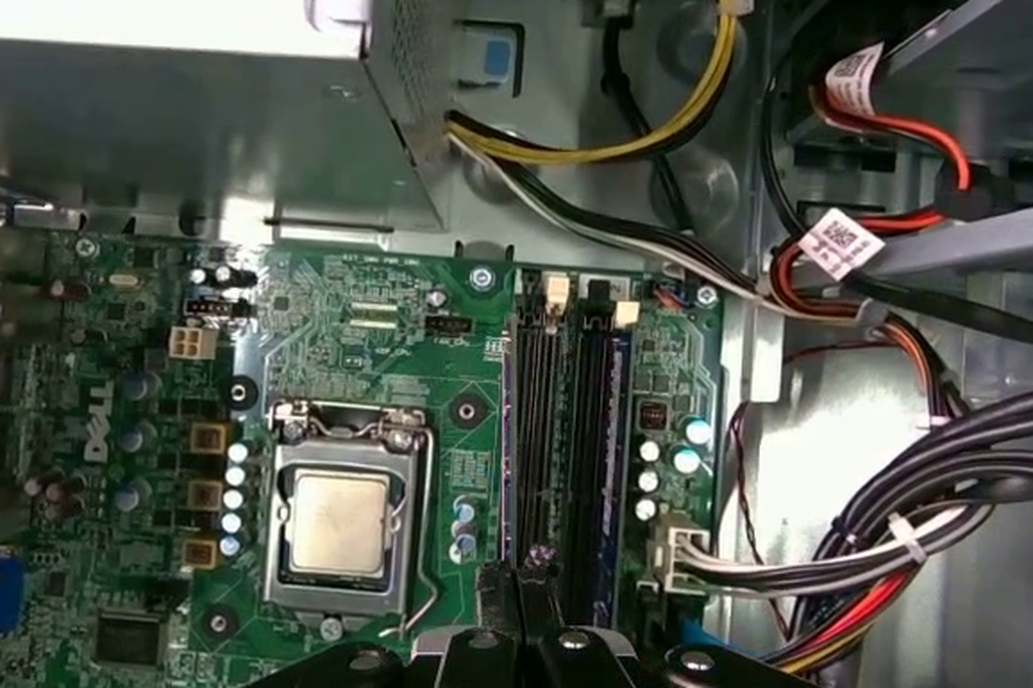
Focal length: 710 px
Query: Does a 0.8 inches opening suffice to grasp the shiny square silver chip at pixel 336,526 across its width?
(a) Yes (b) No
Result: (b) No
Query: Let me know the depth of the shiny square silver chip at pixel 336,526.
(a) 9 inches (b) 27 inches (c) 16 inches (d) 5 inches
Result: (a) 9 inches
Query: Depth to the green computer board, please.
(a) 5 inches (b) 9 inches
Result: (b) 9 inches
